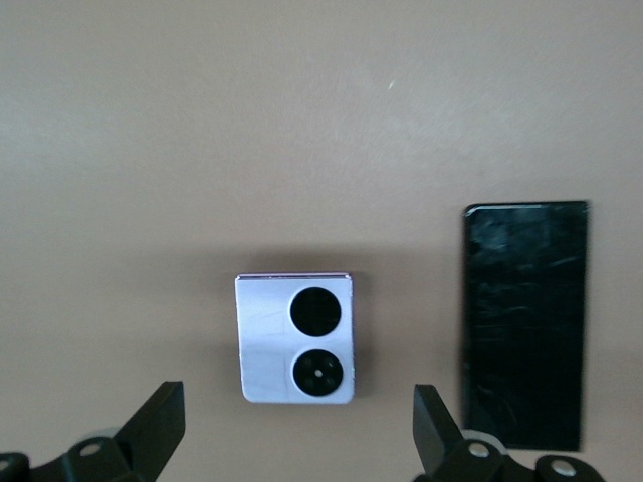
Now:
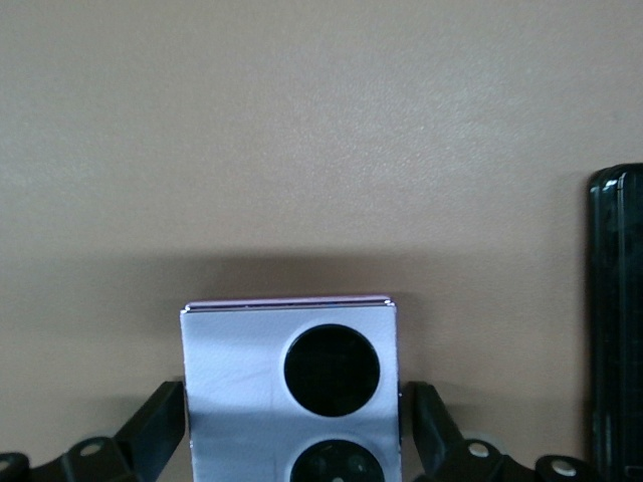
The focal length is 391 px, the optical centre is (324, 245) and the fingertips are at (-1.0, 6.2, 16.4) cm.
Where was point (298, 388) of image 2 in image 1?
[297, 321]
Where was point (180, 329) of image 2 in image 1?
[232, 290]
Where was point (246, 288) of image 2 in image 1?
[270, 268]
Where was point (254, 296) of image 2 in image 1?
[274, 272]
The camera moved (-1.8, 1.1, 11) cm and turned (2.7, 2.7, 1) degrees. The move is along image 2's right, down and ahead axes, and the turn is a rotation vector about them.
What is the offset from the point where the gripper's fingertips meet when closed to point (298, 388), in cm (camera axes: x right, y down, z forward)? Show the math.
In image 1: (297, 321)
Lens distortion: small
With the camera's turn undone = (297, 321) rotated by (-2.7, -2.7, -1) degrees = (280, 341)
Disparity in y = 341 - 388 = -47 px
Pixels from centre = 341 - 245 = 96 px
Depth = (focal length * move down - pixels from centre * move ahead) / disparity = (391 * 1.1 - 96 * 11) / (-47) = (430.1 - 1056) / (-47) = -625.9 / (-47) = 13.3 cm
Right of the camera = (x - centre x) * depth / focal length = (298 - 324) * 13.3 / 391 = -0.9 cm
Down from the camera = (y - centre y) * depth / focal length = (388 - 245) * 13.3 / 391 = 4.9 cm
Offset = (right, down, depth) - fingertips = (-0.9, 4.9, 13.3) - (-1.0, 6.2, 16.4) = (0.1, -1.3, -3.1) cm
Between the fingers? maybe
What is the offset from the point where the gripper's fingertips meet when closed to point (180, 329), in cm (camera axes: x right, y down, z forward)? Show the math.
In image 1: (232, 290)
Lens distortion: small
With the camera's turn undone = (232, 290) rotated by (-2.7, -2.7, -1) degrees = (213, 311)
Disparity in x = 213 - 180 = 33 px
Pixels from centre = 213 - 324 = -111 px
Depth = (focal length * move right - pixels from centre * move ahead) / disparity = (391 * (-1.8) - (-111) * 11) / 33 = (-703.8 - (-1221)) / 33 = 517.2 / 33 = 15.7 cm
Right of the camera = (x - centre x) * depth / focal length = (180 - 324) * 15.7 / 391 = -5.8 cm
Down from the camera = (y - centre y) * depth / focal length = (329 - 245) * 15.7 / 391 = 3.4 cm
Offset = (right, down, depth) - fingertips = (-5.8, 3.4, 15.7) - (-1.0, 6.2, 16.4) = (-4.8, -2.8, -0.7) cm
Between the fingers? no
